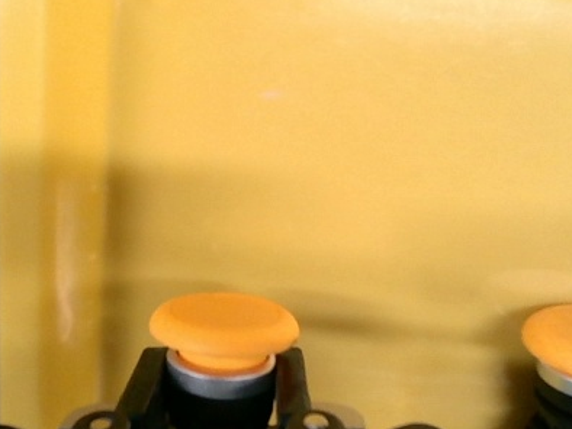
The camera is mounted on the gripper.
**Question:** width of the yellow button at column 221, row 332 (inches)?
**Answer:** Approximately 1.5 in.

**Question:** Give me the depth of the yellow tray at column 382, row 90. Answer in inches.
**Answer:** 7.0 in, roughly.

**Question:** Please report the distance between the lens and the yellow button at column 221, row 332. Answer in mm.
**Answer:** 138 mm, roughly.

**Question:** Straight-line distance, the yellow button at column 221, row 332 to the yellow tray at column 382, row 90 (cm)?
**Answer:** About 9.3 cm apart.

